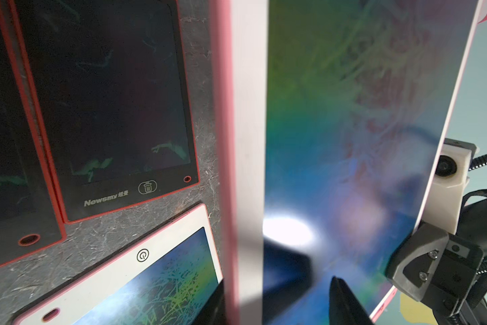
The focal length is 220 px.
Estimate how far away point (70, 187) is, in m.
0.188
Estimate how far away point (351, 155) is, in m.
0.085
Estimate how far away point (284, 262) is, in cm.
8.0
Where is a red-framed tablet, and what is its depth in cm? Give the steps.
Position in the image: (98, 33)
Edges: (34, 104), (184, 67)
Span in pixels = sqrt((184 - 34)**2 + (104 - 67)**2) = 154 px
True span ~ 15.2 cm
Distance from the camera = focal length * true span / span in pixels = 220 * 15.2 / 154 = 21.7 cm
